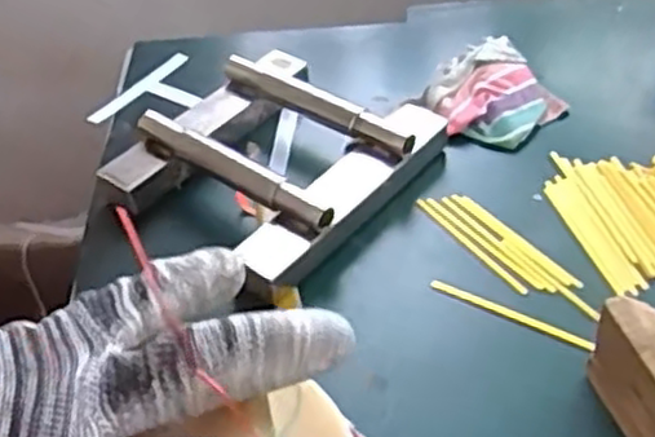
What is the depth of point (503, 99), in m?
0.684
